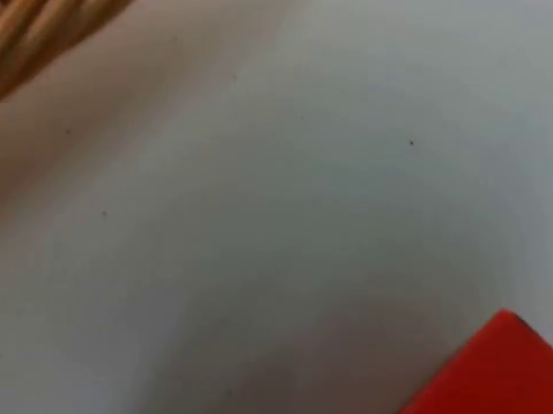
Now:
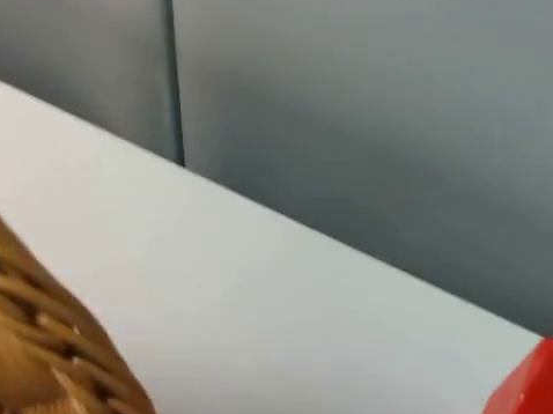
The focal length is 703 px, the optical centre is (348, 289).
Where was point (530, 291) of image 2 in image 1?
out of view
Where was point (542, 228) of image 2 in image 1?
out of view
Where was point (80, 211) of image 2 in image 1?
out of view
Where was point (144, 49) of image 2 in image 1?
out of view
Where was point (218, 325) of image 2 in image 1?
out of view
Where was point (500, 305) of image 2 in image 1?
out of view
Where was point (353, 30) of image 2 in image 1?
out of view
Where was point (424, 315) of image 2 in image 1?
out of view
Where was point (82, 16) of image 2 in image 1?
out of view
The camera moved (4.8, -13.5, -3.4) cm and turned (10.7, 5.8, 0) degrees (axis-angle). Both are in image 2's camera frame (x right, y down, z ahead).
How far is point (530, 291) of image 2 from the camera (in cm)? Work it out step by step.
Same point in image 1: out of view, so can't triangulate
Estimated depth ≈ 40.9 cm
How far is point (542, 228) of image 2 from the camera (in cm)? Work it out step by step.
Same point in image 1: out of view, so can't triangulate
Estimated depth ≈ 37.1 cm
